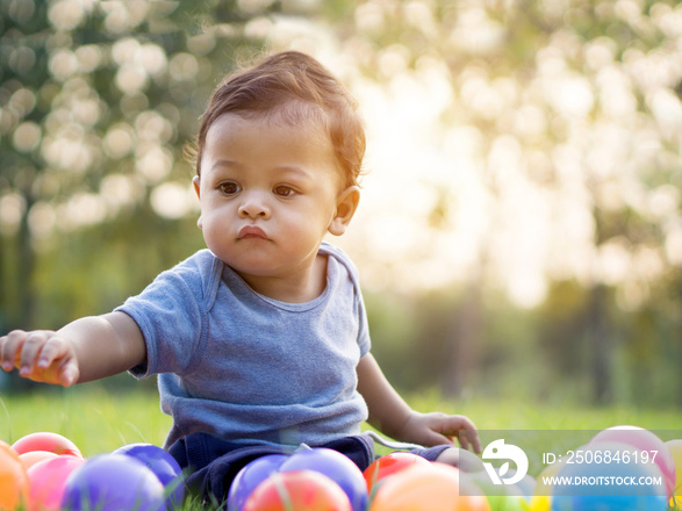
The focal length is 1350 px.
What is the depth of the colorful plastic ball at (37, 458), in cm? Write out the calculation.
Edges: (24, 469), (57, 454)
Physical size ≈ 2.5 cm
Apparent size = √((57 - 24)² + (469 - 454)²) = 36 px
Distance from the camera = focal length × physical size / apparent size = 1350 × 2.5 / 36 = 93.8 cm
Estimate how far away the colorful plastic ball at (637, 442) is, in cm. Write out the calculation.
Edges: (594, 435), (674, 491)
Physical size ≈ 6.9 cm
Apparent size = √((674 - 594)² + (491 - 435)²) = 98 px
Distance from the camera = focal length × physical size / apparent size = 1350 × 6.9 / 98 = 95.1 cm
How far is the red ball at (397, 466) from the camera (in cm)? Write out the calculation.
Edges: (368, 492), (428, 460)
Physical size ≈ 4.5 cm
Apparent size = √((428 - 368)² + (492 - 460)²) = 68 px
Distance from the camera = focal length × physical size / apparent size = 1350 × 4.5 / 68 = 89.3 cm
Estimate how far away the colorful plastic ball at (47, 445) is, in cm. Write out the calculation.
Edges: (11, 446), (78, 448)
Physical size ≈ 5.0 cm
Apparent size = √((78 - 11)² + (448 - 446)²) = 67 px
Distance from the camera = focal length × physical size / apparent size = 1350 × 5.0 / 67 = 100.7 cm
